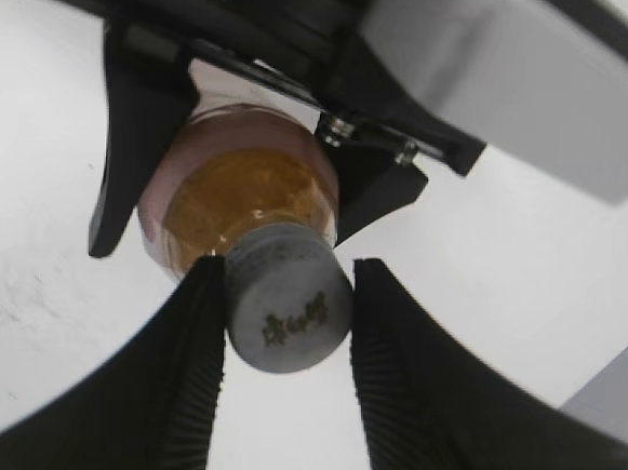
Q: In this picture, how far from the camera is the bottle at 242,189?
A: About 130 millimeters from the camera.
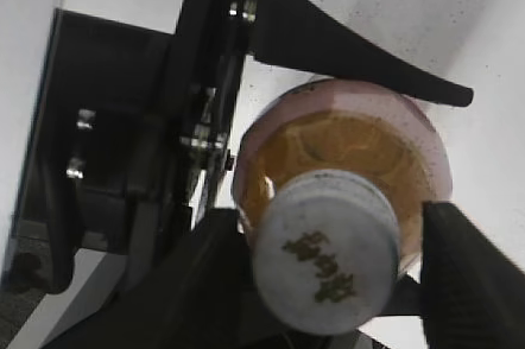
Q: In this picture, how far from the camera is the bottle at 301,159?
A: About 139 millimeters from the camera.
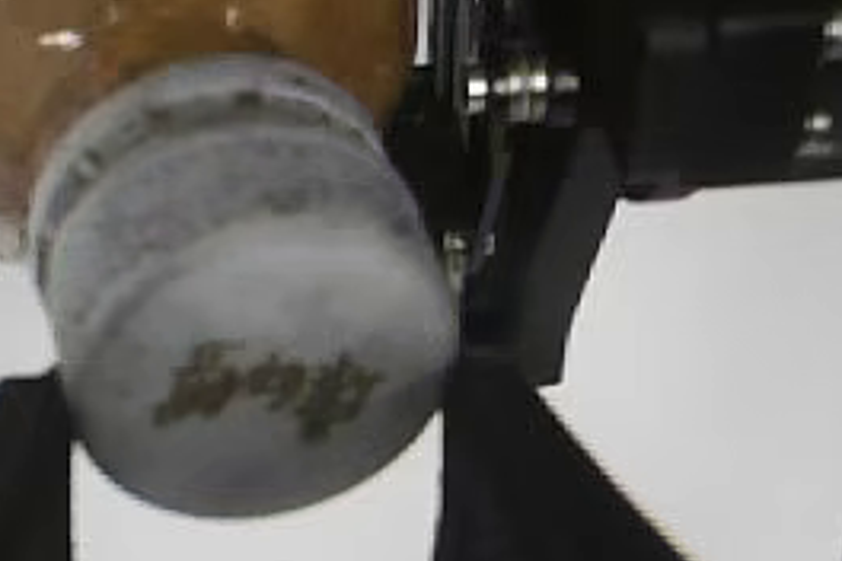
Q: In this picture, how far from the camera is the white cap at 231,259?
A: About 110 millimeters from the camera.
